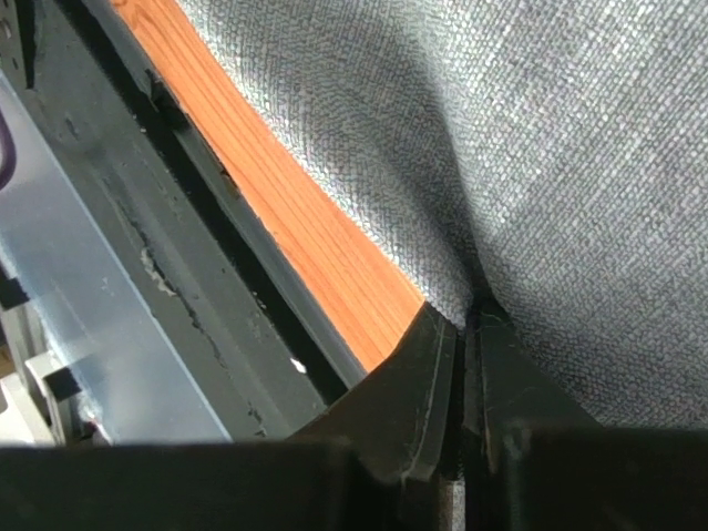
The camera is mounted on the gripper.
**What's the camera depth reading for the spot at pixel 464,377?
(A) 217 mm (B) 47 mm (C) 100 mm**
C

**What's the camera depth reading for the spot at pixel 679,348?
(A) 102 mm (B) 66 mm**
A

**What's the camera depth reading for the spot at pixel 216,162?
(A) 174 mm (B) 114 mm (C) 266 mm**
C

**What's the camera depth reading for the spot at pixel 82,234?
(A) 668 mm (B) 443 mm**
B

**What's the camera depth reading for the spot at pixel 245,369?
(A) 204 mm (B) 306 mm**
B

